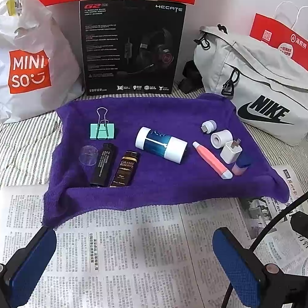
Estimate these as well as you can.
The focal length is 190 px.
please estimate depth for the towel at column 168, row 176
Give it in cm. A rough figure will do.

28 centimeters

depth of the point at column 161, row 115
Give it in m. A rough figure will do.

0.38 meters

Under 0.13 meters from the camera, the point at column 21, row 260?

yes

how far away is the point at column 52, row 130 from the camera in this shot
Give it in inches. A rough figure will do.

13 inches

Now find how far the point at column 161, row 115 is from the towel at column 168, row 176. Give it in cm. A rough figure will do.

15 centimeters

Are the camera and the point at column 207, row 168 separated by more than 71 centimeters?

no

